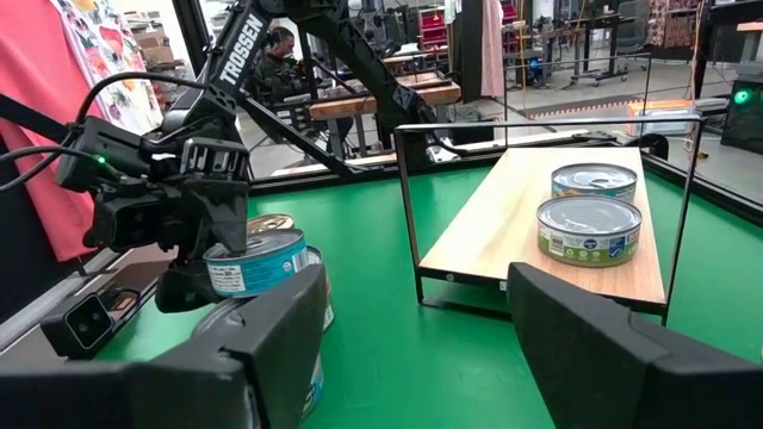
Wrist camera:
Operator: Tell the distance of the fingers tips to the blue-labelled can seen at [244, 274].
[A] 0.365m [B] 0.211m
Robot: B
